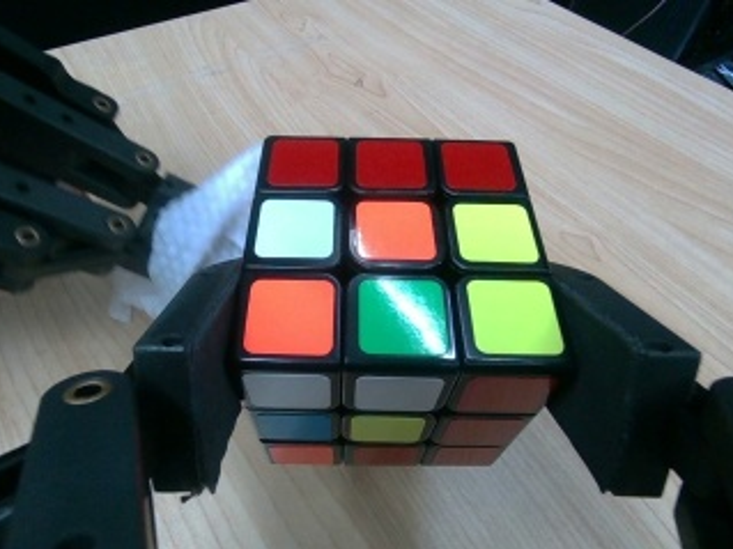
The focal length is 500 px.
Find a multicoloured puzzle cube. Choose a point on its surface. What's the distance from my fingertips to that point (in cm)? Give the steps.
Where the fingertips would meet: pixel (378, 313), depth ~ 11.2 cm
Multicoloured puzzle cube: pixel (403, 350), depth ~ 7.9 cm
Ahead = object depth - fingertip depth = 7.9 - 11.2 = -3.3 cm
Right of the fingertips ~ 0.1 cm
Down from the fingertips ~ 0.3 cm
Distance = sqrt(ahead**2 + right**2 + down**2) = sqrt((-3.3)**2 + 0.1**2 + 0.3**2) = 3.3 cm
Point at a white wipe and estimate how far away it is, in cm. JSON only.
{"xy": [203, 221], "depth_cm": 14.6}
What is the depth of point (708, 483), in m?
0.06
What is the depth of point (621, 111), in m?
0.30
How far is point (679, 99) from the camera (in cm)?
30.7
